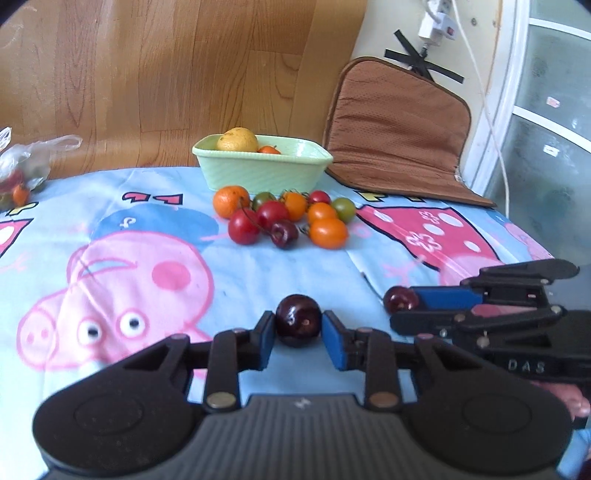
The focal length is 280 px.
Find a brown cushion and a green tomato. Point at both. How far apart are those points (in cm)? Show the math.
Brown cushion: pixel (397, 130), depth ≈ 49.3 cm
Green tomato: pixel (345, 209), depth ≈ 27.7 cm
Gap in the image plane ≈ 24.9 cm
Depth gap = 49.3 - 27.7 = 21.6 cm
Straight-line distance = sqrt(gap in the image plane^2 + depth gap^2) = sqrt(24.9^2 + 21.6^2) = 33.0 cm
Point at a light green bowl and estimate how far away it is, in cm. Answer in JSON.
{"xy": [302, 160], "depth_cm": 29.6}
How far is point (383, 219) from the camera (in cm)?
31.4
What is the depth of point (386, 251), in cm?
25.6
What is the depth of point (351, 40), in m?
0.361
